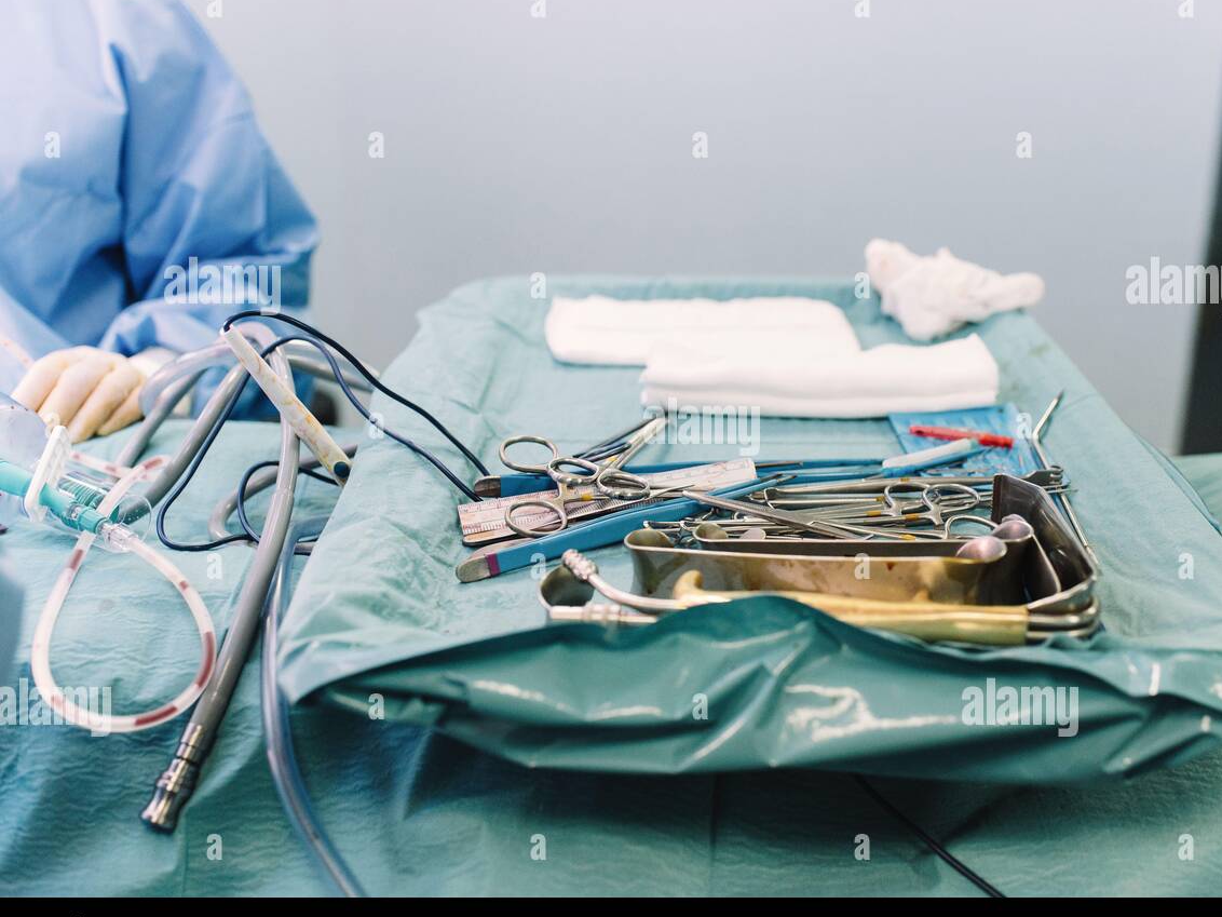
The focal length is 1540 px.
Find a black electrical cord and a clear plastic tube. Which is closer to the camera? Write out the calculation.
Black electrical cord: pixel (252, 471), depth ≈ 87.5 cm
Clear plastic tube: pixel (57, 601), depth ≈ 76.4 cm
Compare the depths: 76.4 < 87.5
Closer: clear plastic tube
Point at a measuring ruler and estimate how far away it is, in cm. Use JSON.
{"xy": [494, 510], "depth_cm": 82.2}
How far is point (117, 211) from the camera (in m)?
1.226
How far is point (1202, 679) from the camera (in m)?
0.659
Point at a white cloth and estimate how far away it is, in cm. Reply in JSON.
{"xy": [823, 380], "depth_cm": 99.6}
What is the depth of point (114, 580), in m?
0.795
